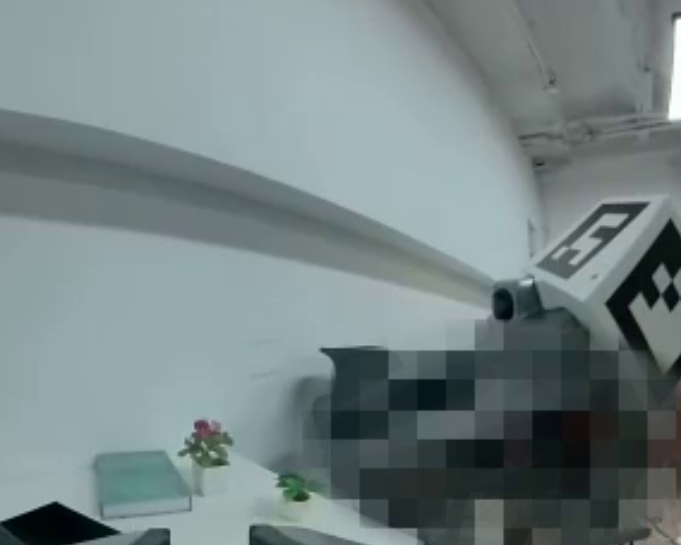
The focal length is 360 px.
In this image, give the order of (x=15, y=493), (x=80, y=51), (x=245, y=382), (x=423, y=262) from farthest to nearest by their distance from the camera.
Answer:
(x=423, y=262) → (x=245, y=382) → (x=80, y=51) → (x=15, y=493)

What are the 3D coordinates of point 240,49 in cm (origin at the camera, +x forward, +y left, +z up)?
(88.4, 21.6, 58.6)

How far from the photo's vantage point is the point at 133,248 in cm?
73.1

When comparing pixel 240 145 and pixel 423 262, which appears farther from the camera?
pixel 423 262

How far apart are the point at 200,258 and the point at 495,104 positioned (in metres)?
3.127

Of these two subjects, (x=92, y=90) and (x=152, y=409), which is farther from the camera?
(x=152, y=409)

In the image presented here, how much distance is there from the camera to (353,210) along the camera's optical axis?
117.8 cm

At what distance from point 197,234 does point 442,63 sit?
1971mm

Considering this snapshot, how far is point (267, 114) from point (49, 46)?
0.530m

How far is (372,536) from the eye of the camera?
1.754ft

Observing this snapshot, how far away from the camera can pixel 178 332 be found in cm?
80.3

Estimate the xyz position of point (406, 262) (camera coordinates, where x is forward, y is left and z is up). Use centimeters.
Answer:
(176.5, -30.3, 4.7)

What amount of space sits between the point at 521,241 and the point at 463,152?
1.479 meters

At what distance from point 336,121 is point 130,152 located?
0.682 meters

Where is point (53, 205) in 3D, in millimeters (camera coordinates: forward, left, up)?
(595, 561, 170)

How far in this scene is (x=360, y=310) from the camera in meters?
1.435

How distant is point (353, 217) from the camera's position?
48.25 inches

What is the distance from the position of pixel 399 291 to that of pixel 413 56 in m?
1.163

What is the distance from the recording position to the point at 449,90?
217.4cm

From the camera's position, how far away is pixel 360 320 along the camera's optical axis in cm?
143.3

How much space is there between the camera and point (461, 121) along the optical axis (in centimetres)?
225.5

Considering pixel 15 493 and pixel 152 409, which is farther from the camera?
pixel 152 409

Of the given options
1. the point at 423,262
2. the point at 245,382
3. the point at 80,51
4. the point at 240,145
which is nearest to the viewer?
the point at 80,51
